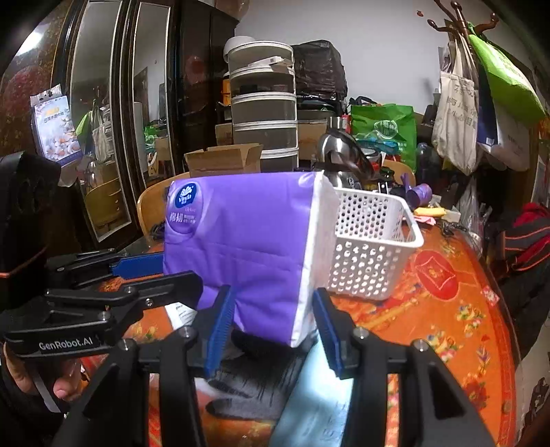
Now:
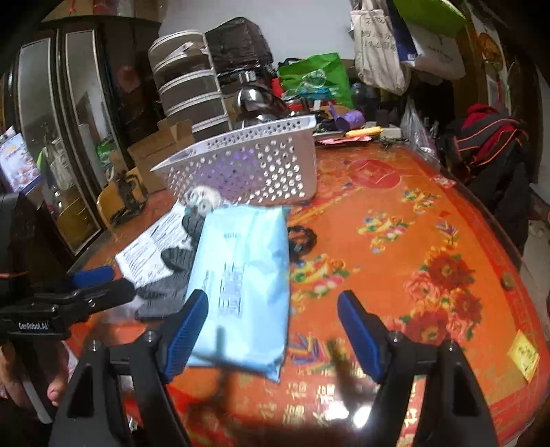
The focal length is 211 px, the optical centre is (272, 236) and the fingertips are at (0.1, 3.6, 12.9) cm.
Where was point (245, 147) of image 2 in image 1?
[352, 244]
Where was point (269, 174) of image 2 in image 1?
[363, 273]
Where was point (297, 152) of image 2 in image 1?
[398, 263]
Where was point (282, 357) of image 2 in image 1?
out of view
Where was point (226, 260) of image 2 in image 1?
[338, 399]
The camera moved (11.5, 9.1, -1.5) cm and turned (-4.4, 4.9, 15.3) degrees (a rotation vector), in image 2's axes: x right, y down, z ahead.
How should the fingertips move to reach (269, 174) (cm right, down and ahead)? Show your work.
In image 1: (363, 273)
Lens distortion: too large to triangulate
Depth ≈ 30.6 cm
Right of the camera ≈ -0.4 cm
Down from the camera ≈ -9.2 cm
From the fingertips = (right, down, depth) − fingertips = (-0.4, -9.2, 30.6) − (0.1, 3.6, 12.9) = (-0.5, -12.8, 17.7) cm
Would the fingertips close on that exact spot? no
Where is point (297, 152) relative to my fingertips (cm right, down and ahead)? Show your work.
In image 1: (398, 263)
Lens distortion: too large to triangulate
Depth ≈ 27.9 cm
Right of the camera ≈ 3.5 cm
Down from the camera ≈ -11.7 cm
From the fingertips = (right, down, depth) − fingertips = (3.5, -11.7, 27.9) − (0.1, 3.6, 12.9) = (3.4, -15.3, 15.0) cm
Would the fingertips close on that exact spot? no
